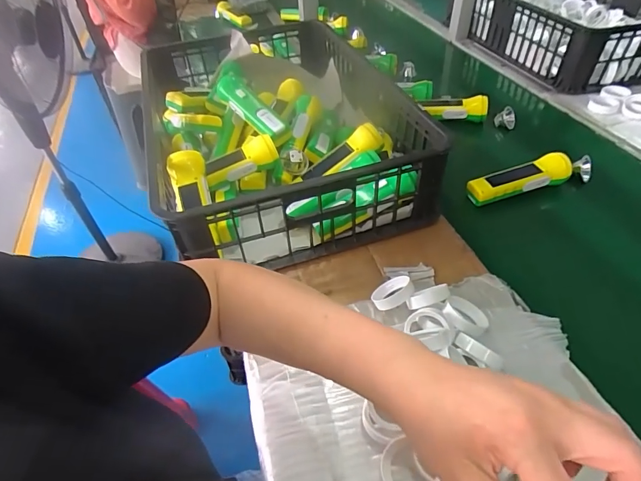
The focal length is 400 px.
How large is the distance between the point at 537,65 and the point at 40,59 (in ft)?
3.929

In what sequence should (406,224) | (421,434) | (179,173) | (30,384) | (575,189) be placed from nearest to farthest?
1. (30,384)
2. (421,434)
3. (179,173)
4. (406,224)
5. (575,189)

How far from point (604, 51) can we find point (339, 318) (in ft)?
2.949

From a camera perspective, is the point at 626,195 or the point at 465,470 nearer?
the point at 465,470

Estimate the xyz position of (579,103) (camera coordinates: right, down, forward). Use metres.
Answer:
(0.553, -0.294, 0.856)

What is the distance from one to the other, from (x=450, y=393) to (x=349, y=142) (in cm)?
47.3

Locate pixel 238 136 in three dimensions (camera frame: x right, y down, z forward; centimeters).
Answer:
(-15.2, -19.3, 74.0)

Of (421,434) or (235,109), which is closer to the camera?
(421,434)

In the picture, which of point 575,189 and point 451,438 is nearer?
point 451,438

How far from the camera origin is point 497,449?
0.207 m

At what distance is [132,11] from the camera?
143.3 cm

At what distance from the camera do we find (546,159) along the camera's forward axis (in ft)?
2.153

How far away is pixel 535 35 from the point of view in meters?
0.924

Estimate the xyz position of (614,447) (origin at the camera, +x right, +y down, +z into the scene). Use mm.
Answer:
(148, 104, 202)

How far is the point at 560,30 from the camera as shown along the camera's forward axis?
85.9 centimetres

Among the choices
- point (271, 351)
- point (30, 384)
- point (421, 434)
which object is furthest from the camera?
point (271, 351)

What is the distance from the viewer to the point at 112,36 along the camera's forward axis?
1602 millimetres

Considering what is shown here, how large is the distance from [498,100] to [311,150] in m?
0.666

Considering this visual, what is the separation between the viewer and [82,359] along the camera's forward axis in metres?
0.228

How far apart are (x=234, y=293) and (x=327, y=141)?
1.321 feet

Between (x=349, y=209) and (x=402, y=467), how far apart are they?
0.303 metres

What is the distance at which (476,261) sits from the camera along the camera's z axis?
1.866ft

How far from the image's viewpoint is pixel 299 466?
1.250 ft
